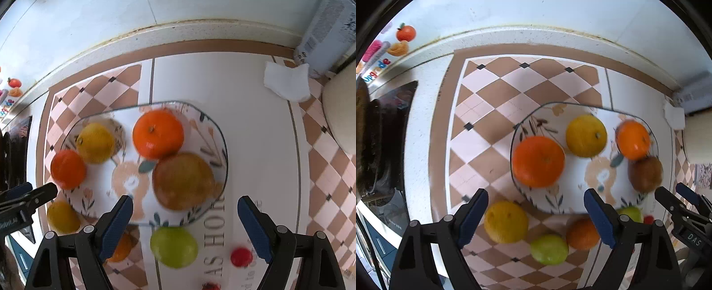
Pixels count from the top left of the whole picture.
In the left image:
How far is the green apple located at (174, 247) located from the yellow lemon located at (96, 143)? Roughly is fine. Around 6in
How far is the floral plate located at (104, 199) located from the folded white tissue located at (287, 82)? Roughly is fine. Around 14in
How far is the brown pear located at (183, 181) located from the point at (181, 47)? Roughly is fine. Around 9in
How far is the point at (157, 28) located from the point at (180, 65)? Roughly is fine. Around 3in
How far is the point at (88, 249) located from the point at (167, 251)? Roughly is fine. Around 5in
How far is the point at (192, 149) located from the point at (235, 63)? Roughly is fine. Around 6in
